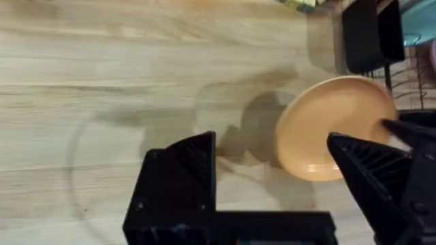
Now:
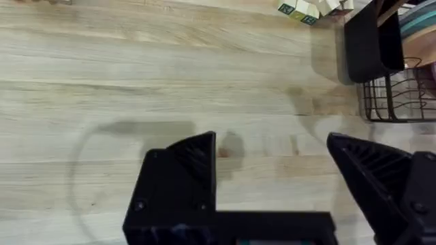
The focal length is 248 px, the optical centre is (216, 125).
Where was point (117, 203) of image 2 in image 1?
[110, 207]
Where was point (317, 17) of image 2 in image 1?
[313, 5]
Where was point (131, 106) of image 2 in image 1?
[120, 107]
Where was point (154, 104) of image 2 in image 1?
[144, 104]
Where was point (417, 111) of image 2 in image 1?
[417, 101]
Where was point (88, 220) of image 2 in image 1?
[82, 226]
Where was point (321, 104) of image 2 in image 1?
hidden
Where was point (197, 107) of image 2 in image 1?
[190, 105]
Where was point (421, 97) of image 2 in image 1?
[421, 87]
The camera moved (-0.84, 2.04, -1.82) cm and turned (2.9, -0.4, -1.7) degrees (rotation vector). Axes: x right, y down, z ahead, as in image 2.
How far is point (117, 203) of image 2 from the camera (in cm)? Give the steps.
In image 1: (110, 207)
Lens distortion: small
Without the rotation = (110, 207) rotated by (-2.9, 0.4, 1.7) degrees = (108, 218)
Parallax in y = 218 − 203 = 15 px
Pixels from centre = 218 − 125 = 93 px
Depth = (focal length × move down − pixels from centre × move ahead) / parallax = (248 × 2.04 − 93 × (-1.82)) / 15 = (505.92 − (-169.26)) / 15 = 675.18 / 15 = 45.0 cm
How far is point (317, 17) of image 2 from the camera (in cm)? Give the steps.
In image 1: (313, 5)
Lens distortion: small
Without the rotation = (313, 5) rotated by (-2.9, 0.4, 1.7) degrees = (316, 23)
Parallax in y = 23 − 17 = 6 px, too small to triangulate
Depth ≈ 56.5 cm
